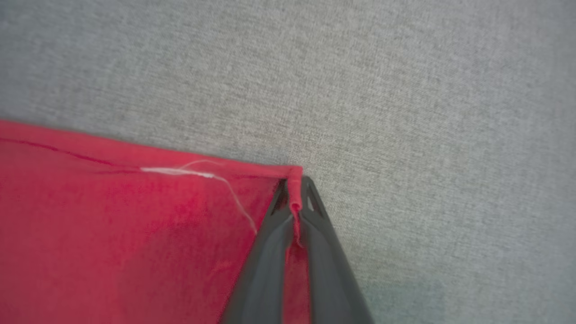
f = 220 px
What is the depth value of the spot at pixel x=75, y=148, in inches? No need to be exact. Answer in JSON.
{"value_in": 3}
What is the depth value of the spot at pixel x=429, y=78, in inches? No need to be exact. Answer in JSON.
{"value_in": 4}
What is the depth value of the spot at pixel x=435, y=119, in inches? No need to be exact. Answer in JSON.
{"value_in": 4}
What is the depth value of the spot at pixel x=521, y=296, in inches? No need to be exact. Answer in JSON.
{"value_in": 4}
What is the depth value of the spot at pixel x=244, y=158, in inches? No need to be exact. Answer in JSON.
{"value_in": 4}
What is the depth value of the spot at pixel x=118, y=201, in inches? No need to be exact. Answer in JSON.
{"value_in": 3}
